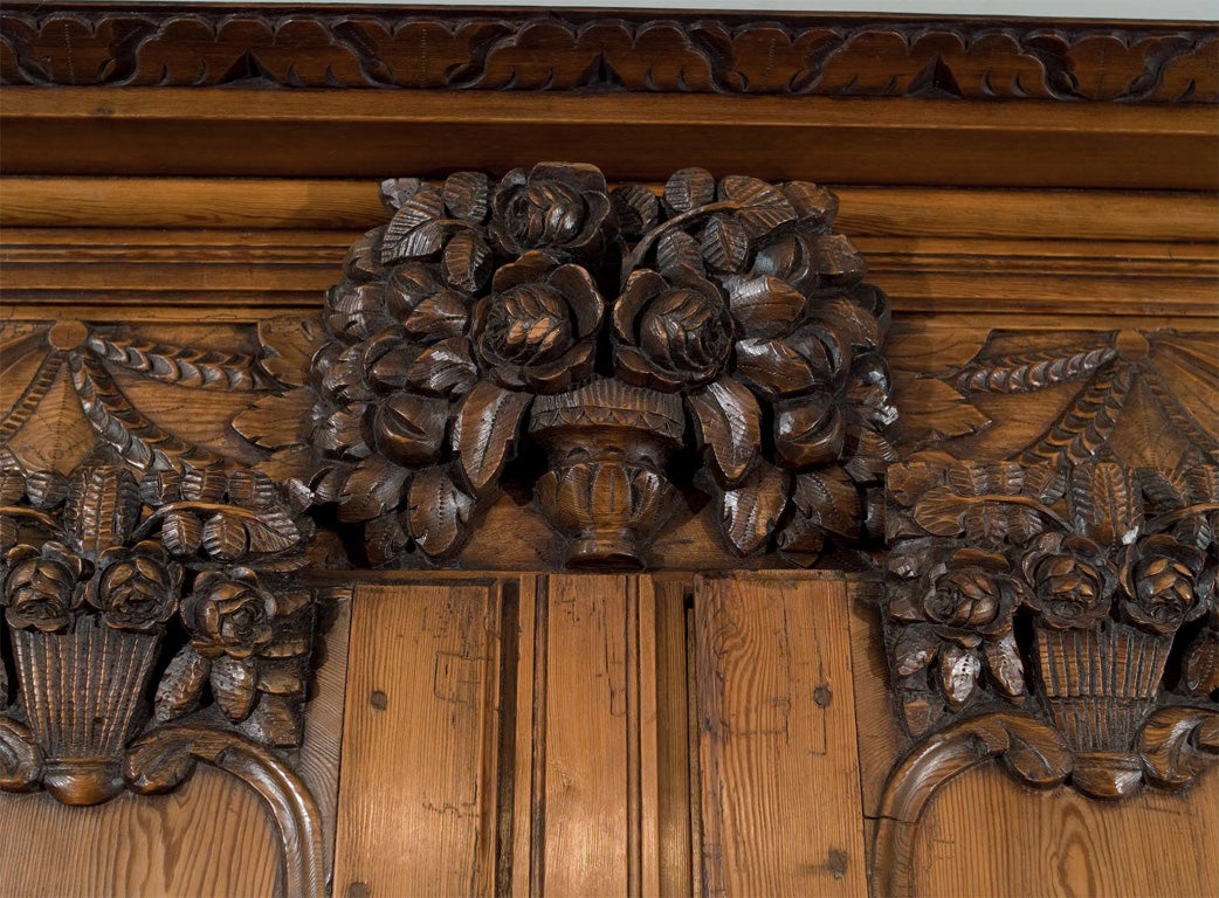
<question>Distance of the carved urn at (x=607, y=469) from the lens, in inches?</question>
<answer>62.7 inches.</answer>
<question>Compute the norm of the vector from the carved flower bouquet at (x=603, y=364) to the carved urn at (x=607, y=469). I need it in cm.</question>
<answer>9.1 centimeters.</answer>
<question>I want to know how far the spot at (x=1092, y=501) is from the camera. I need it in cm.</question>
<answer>160.5 centimeters.</answer>
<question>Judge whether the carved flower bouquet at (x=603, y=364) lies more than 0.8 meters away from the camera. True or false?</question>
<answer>True.</answer>
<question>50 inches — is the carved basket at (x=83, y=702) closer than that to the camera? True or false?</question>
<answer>False.</answer>
